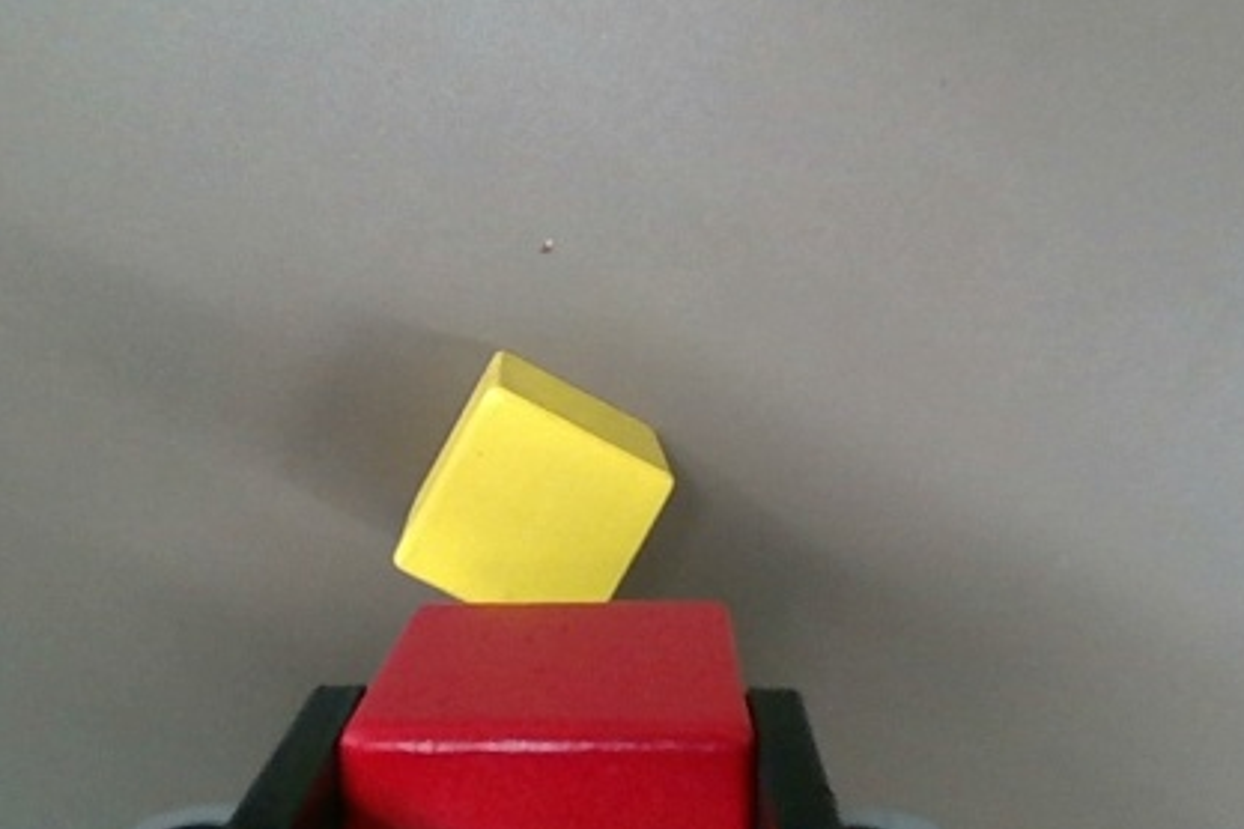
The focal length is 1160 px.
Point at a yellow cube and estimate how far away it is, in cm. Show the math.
Pixel: (532, 484)
Endpoints: (440, 454), (636, 555)
Apparent size = √((636 - 440)² + (555 - 454)²) = 220 px
True size ≈ 5.3 cm
Distance from the camera = focal length · true size / apparent size = 1160 · 5.3 / 220 = 27.9 cm
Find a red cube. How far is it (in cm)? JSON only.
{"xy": [544, 794], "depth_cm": 13.5}
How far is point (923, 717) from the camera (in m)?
0.341
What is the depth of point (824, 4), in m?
0.306
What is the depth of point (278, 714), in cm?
32.3
